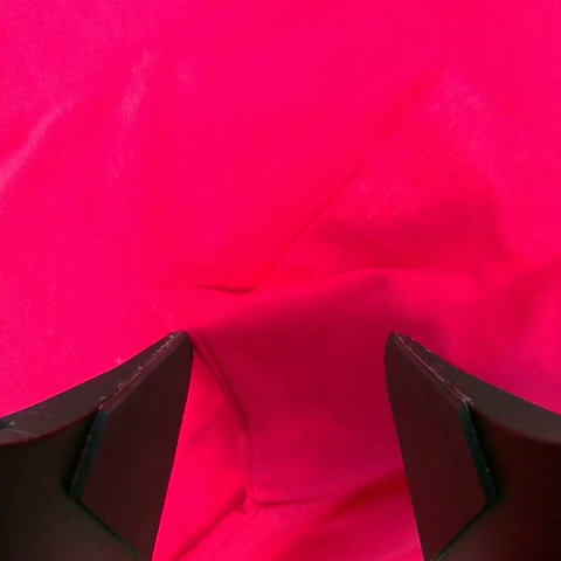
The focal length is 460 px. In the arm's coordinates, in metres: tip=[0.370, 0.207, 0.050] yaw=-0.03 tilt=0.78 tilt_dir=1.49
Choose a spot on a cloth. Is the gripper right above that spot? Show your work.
Cloth: pixel (302, 386)
Going straight down, the gripper lands at: (283, 325)
Error right in the image ~ 0.008 m
Error up in the image ~ -0.026 m
Image right, in the arm's axes = (cos(yaw), sin(yaw)) = (cos(-0.03), sin(-0.03)) = (1.000, -0.030)
Image up, in the arm's axes = (-sin(yaw), cos(yaw)) = (0.030, 1.000)
Move = error right * image right + error up * image up = 0.008 * (1.000, -0.030) + (-0.026) * (0.030, 1.000) = (0.007, -0.026) m
Target = tip + move = (0.370, 0.207) + (0.007, -0.026) = (0.377, 0.181) m
Length of the move = sqrt(0.007**2 + (-0.026)**2) = 0.027 m
Lined up (within 0.02 m)? 0.027 >= 0.02, so no
